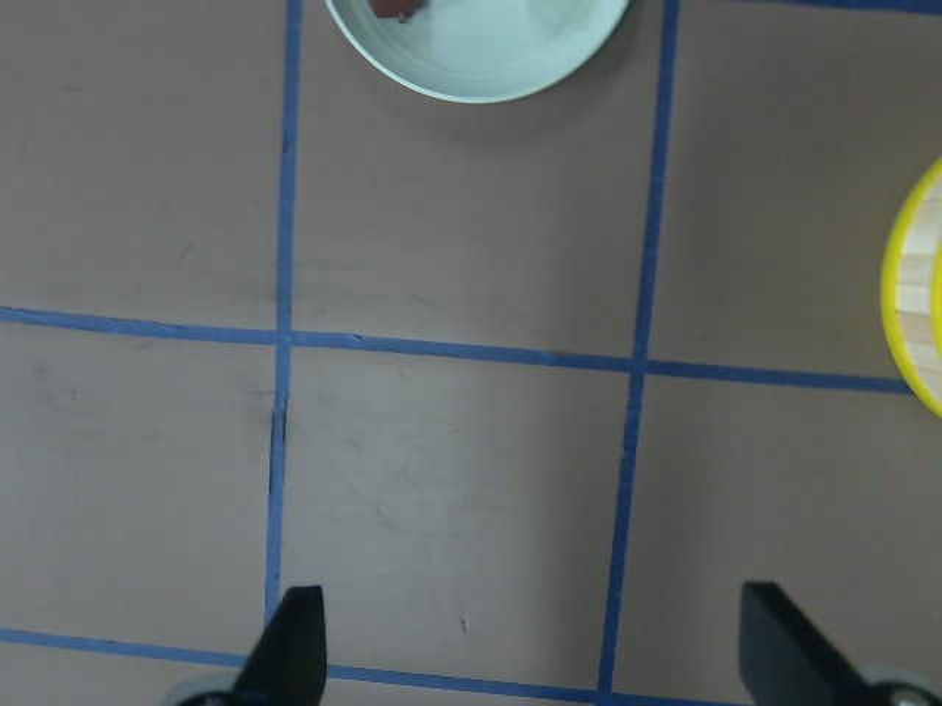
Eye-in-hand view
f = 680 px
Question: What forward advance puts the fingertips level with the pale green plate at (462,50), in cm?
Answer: approximately 29.6 centimetres

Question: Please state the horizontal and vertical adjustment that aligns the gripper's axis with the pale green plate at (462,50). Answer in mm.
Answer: 20 millimetres left, 221 millimetres up

